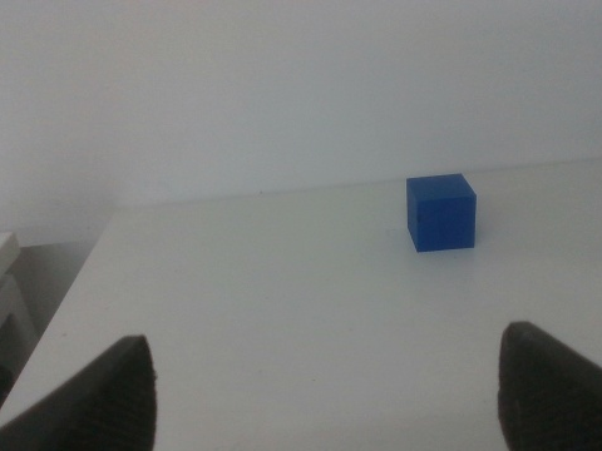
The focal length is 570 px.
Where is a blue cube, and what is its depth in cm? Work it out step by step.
Pixel: (439, 212)
Opposite edges: (441, 176), (441, 249)
Size in the image = 249 - 176 = 73 px
Actual size: about 6.7 cm
Distance from the camera = focal length * actual size / size in the image = 570 * 6.7 / 73 = 52.3 cm
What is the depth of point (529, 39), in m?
0.577
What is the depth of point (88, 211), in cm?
64.0
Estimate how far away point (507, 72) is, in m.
0.591
